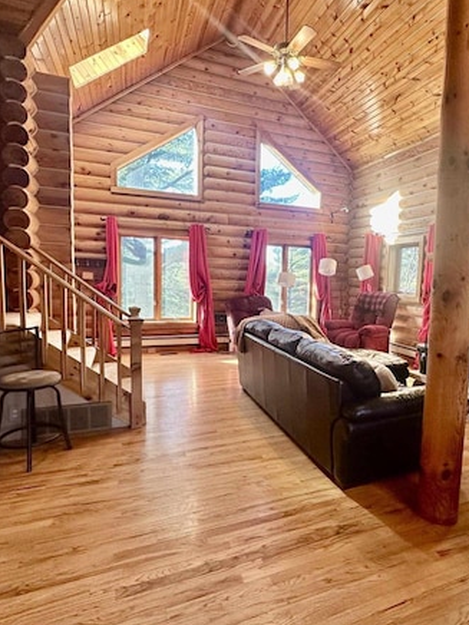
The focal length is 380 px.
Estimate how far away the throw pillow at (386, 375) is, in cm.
265.4
